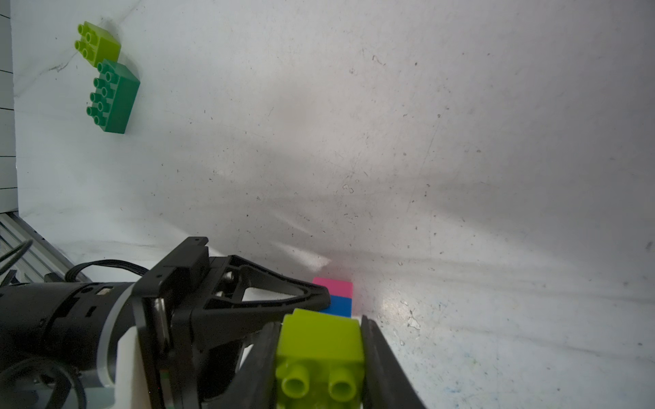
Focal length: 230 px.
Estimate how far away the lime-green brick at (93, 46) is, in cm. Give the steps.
Physical size ≈ 3.6 cm
Edges: (83, 56), (108, 32)
Size in the image = √((108 − 83)² + (56 − 32)²) = 35 px
Distance from the camera = focal length × physical size / size in the image = 230 × 3.6 / 35 = 23.7 cm
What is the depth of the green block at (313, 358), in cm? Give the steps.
Physical size ≈ 2.8 cm
Edges: (276, 358), (364, 358)
Size in the image = 364 − 276 = 88 px
Distance from the camera = focal length × physical size / size in the image = 230 × 2.8 / 88 = 7.3 cm
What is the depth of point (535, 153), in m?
0.131
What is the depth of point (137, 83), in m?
0.247
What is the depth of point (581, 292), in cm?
13.1
